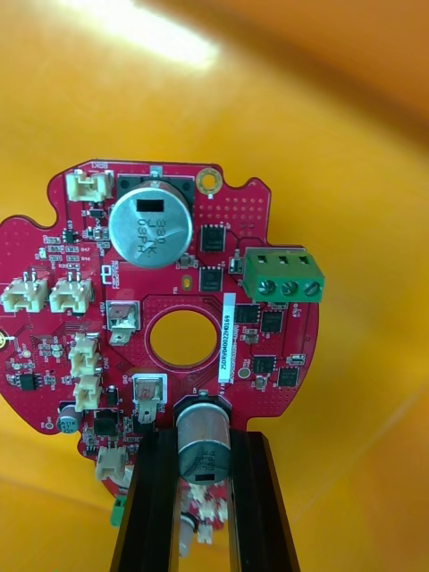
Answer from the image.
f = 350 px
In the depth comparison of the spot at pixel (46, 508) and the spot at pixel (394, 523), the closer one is the spot at pixel (394, 523).
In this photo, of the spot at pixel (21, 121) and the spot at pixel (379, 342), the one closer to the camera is the spot at pixel (21, 121).
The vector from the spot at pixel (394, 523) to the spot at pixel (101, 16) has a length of 0.236 m.
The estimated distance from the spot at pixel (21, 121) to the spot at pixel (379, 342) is 0.175 m.
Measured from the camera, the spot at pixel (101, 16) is 0.113 m away.
